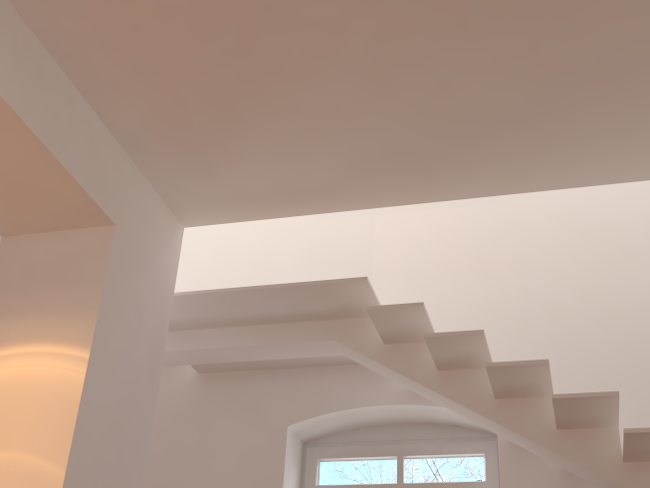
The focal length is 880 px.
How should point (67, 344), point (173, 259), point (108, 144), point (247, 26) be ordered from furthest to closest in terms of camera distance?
point (173, 259) → point (108, 144) → point (67, 344) → point (247, 26)

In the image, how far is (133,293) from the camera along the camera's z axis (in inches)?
173

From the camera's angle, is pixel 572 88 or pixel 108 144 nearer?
pixel 572 88

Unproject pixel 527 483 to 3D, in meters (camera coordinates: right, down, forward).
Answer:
(1.15, 1.36, 5.04)

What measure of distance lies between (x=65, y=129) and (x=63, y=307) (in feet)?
2.71

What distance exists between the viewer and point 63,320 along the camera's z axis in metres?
4.07

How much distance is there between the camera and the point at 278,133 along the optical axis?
167 inches

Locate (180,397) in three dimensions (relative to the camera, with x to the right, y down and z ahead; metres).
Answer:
(-0.96, 1.02, 5.91)

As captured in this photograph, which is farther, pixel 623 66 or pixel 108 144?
pixel 108 144

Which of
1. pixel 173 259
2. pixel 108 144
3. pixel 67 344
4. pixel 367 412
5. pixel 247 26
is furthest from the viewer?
pixel 367 412

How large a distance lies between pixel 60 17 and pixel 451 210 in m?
3.22

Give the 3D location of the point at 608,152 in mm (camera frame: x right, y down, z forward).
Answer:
(1366, -439, 4228)

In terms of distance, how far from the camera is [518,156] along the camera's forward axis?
4.29 m

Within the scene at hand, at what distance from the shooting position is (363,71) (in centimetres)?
381

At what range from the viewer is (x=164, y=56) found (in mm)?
3794

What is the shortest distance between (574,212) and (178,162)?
9.00 ft

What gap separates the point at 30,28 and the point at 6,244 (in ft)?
3.94

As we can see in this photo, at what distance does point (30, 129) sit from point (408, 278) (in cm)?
296

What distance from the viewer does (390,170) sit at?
445 centimetres

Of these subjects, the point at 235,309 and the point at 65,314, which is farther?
the point at 235,309

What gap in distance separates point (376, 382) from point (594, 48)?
8.89 feet

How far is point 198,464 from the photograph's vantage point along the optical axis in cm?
563

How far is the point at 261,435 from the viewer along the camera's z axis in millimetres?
5619
